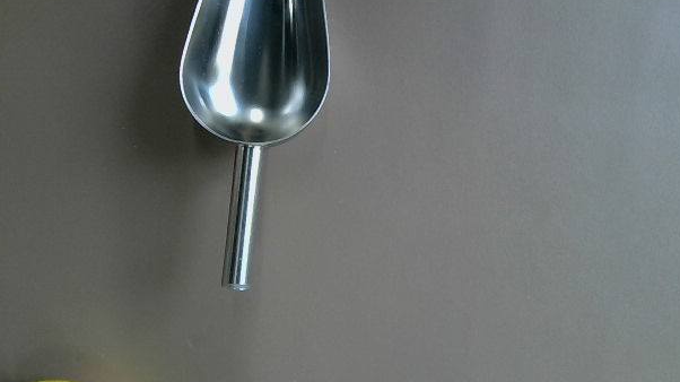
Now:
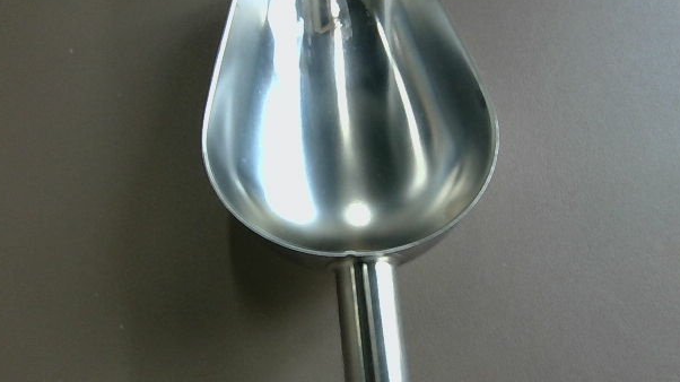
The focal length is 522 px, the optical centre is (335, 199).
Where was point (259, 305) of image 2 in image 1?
[205, 148]
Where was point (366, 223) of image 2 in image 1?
[258, 121]
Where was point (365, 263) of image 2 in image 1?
[248, 147]
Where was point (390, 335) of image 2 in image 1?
[252, 179]
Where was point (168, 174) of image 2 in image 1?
[164, 67]
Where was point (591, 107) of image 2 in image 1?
[410, 71]
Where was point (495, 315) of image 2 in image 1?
[324, 175]
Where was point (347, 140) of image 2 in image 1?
[260, 72]
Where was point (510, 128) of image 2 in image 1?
[360, 75]
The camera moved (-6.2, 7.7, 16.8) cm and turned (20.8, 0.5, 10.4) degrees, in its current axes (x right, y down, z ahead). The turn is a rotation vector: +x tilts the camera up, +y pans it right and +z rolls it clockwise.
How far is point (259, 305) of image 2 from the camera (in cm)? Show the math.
In image 1: (205, 148)
Lens distortion: small
Corrected for the turn = (205, 148) rotated by (-20.8, -0.5, -10.4) degrees = (205, 366)
Shift in y = 366 − 305 = 61 px
Pixels from centre = 366 − 199 = 167 px
Depth = (focal length × move down − pixels from centre × move ahead) ÷ shift = (522 × 7.7 − 167 × 16.8) ÷ 61 = (4019.4 − 2805.6) ÷ 61 = 1213.8 ÷ 61 = 19.9 cm
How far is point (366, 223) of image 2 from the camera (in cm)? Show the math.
In image 1: (258, 121)
Lens distortion: small
Corrected for the turn = (258, 121) rotated by (-20.8, -0.5, -10.4) degrees = (256, 328)
Shift in x = 256 − 366 = -110 px
Pixels from centre = 256 − 335 = -79 px
Depth = (focal length × move right − pixels from centre × move ahead) ÷ shift = (522 × (-6.2) − (-79) × 16.8) ÷ (-110) = (-3236.4 − (-1327.2)) ÷ (-110) = -1909.2 ÷ (-110) = 17.4 cm
